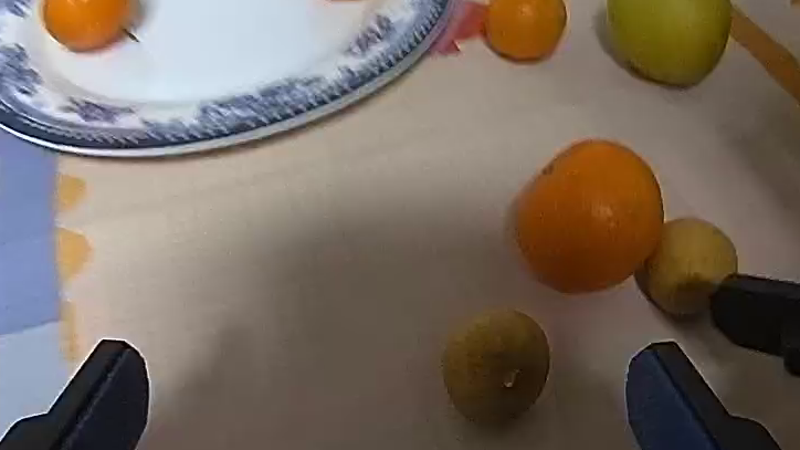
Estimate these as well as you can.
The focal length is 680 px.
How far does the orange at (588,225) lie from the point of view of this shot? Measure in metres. Maybe 0.163 m.
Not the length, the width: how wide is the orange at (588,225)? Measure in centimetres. Close to 4.1 cm.
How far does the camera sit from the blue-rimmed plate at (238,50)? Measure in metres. Somewhere near 0.258 m.
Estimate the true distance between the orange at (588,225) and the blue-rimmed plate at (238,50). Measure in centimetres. That's roughly 15.6 cm.
